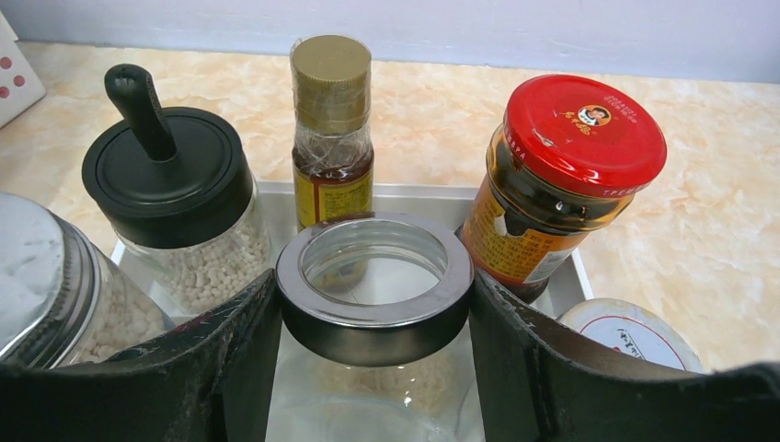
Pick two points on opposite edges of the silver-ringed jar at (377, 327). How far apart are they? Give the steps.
Actual size ≈ 5.6 cm
Edge pixels: (287, 327), (466, 327)
Size in the image = 466 − 287 = 179 px
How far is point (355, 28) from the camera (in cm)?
39.6
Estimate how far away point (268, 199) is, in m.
0.251
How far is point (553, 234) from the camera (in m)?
0.178
